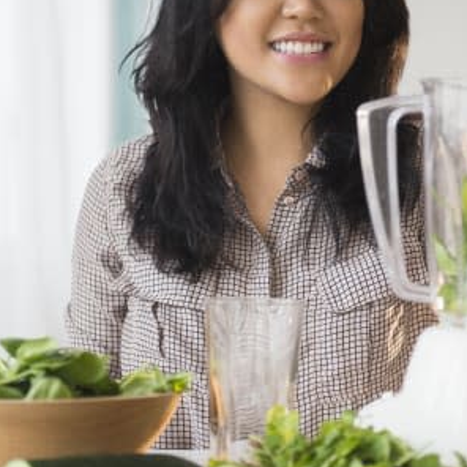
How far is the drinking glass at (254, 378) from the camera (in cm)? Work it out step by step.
Opposite edges: (246, 296), (246, 458)
True size ≈ 13.2 cm
Size in the image = 458 − 296 = 162 px
Focal length ≈ 1250 px
Depth = focal length × true size ÷ size in the image = 1250 × 13.2 ÷ 162 = 101.9 cm
